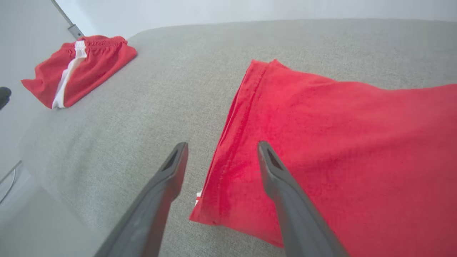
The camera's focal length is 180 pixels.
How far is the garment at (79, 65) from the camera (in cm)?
36.0
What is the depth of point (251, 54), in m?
0.273
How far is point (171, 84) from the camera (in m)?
0.281
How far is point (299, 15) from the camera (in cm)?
47.9
